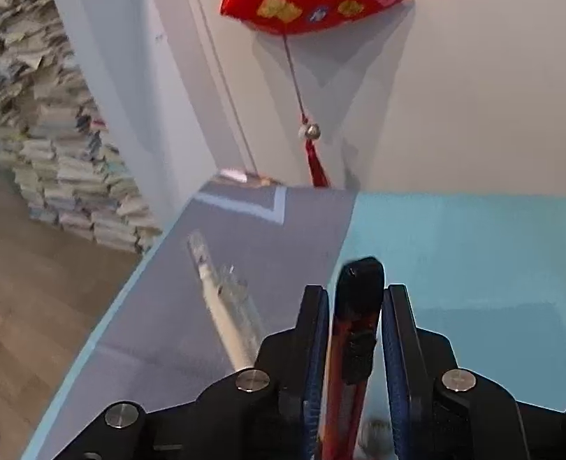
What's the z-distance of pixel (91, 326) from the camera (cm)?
107.4 centimeters
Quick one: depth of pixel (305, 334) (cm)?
9.9 centimeters
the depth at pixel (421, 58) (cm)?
45.7 centimeters
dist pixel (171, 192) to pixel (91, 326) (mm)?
553 millimeters
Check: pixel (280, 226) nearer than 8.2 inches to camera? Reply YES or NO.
NO
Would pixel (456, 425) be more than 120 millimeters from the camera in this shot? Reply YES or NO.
NO
